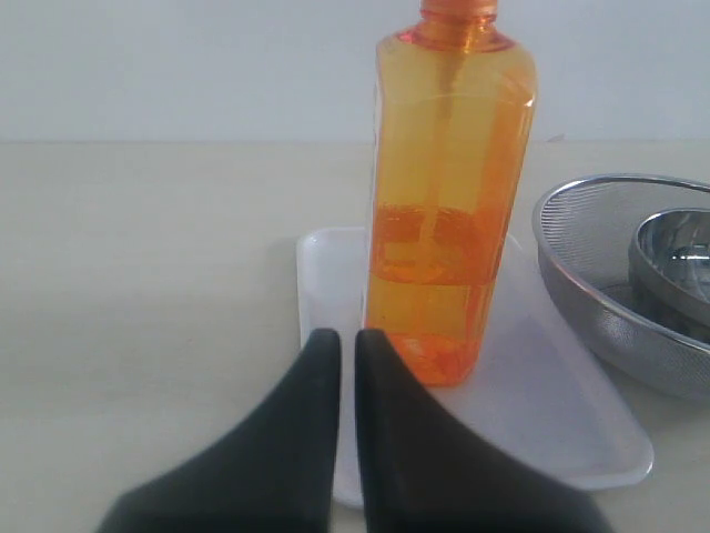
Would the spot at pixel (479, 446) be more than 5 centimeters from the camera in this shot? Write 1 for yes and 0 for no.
1
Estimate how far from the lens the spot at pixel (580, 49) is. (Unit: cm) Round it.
Looks like 63 centimeters.
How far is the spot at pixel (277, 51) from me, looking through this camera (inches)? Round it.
Roughly 23 inches from the viewpoint.
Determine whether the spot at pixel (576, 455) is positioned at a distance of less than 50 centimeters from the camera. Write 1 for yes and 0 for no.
1
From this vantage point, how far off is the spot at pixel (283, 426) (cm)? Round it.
It's roughly 7 centimeters from the lens.
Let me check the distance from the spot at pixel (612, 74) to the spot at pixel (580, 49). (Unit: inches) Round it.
Roughly 2 inches.
